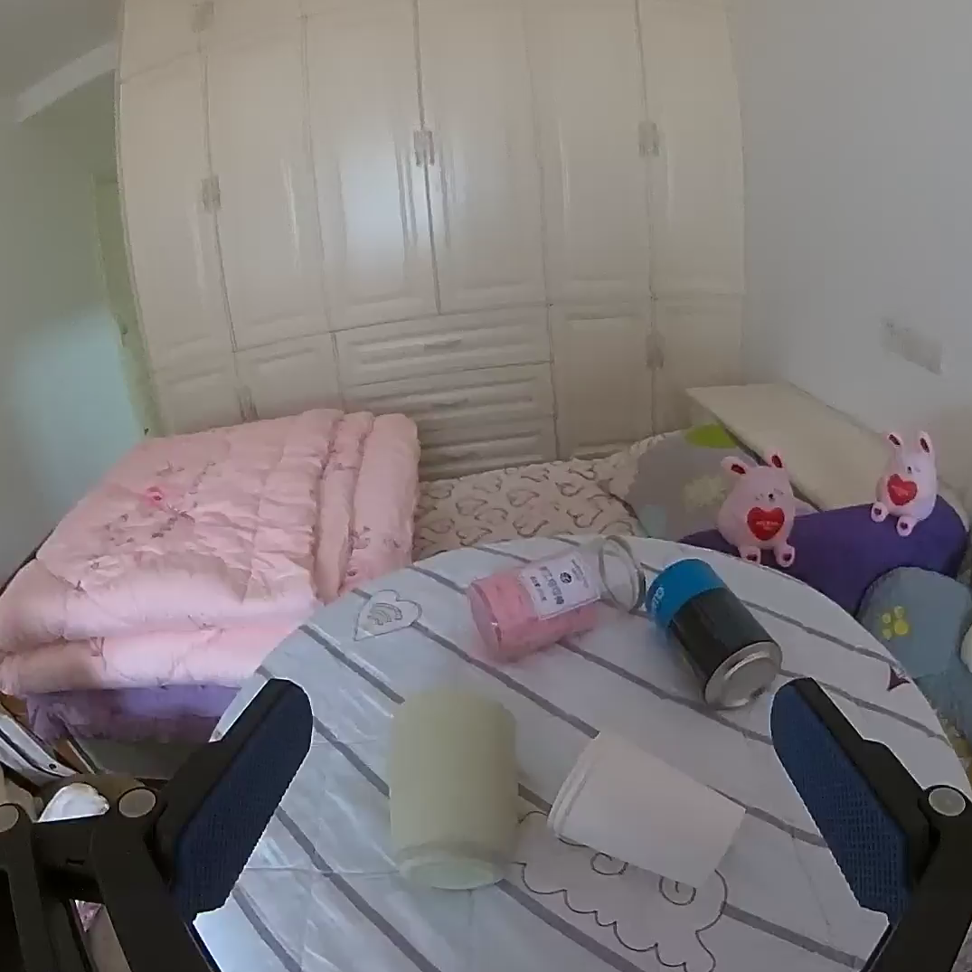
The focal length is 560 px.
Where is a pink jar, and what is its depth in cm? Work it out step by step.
Location: (527, 607)
Endpoints: (543, 559), (573, 633)
Span in the image = sqrt((573 - 543)^2 + (633 - 559)^2) = 80 px
True span ≈ 6.2 cm
Distance from the camera = focal length * true span / span in the image = 560 * 6.2 / 80 = 43.4 cm
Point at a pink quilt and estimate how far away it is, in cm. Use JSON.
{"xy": [211, 542], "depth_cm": 94.2}
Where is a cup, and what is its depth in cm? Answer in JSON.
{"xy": [622, 803], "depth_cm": 25.6}
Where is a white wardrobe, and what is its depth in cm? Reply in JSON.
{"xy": [437, 174], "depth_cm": 161.9}
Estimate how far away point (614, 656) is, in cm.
42.8
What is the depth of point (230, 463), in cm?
125.0
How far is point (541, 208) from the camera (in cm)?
172.6
